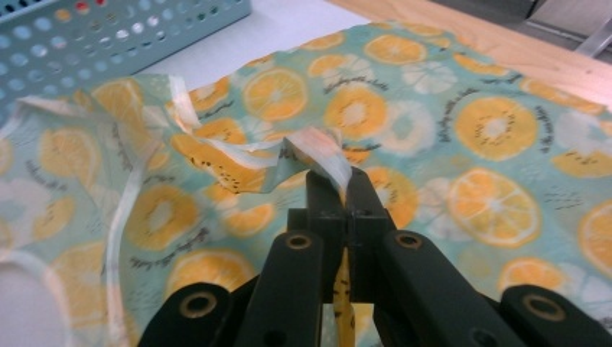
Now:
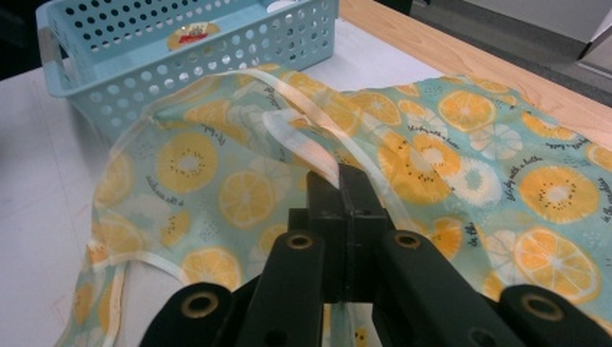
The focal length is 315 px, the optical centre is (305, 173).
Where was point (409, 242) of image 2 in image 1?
on the gripper
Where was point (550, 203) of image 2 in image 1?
[488, 138]
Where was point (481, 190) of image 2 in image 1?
[412, 137]
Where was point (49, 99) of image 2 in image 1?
out of view
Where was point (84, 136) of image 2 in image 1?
out of view
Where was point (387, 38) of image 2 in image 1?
out of view
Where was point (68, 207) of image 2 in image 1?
out of view
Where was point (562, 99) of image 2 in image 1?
[499, 36]
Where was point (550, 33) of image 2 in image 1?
out of view
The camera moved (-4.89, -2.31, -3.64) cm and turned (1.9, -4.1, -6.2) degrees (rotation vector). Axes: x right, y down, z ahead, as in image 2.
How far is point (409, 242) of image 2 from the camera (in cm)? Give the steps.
In image 1: it moves with the camera, so can't triangulate
Estimated depth ≈ 7.4 cm
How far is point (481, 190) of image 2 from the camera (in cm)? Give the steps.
In image 1: (412, 137)
Lens distortion: small
Corrected for the turn = (412, 137) rotated by (-1.9, 4.1, 6.2) degrees = (440, 160)
Shift in x = 440 - 481 = -41 px
Pixels from centre = 440 - 305 = 135 px
Depth = (focal length × move right - pixels from centre × move ahead) / shift = (315 × (-4.89) - 135 × (-3.64)) / (-41) = (-1540.35 - (-491.4)) / (-41) = -1048.95 / (-41) = 25.6 cm
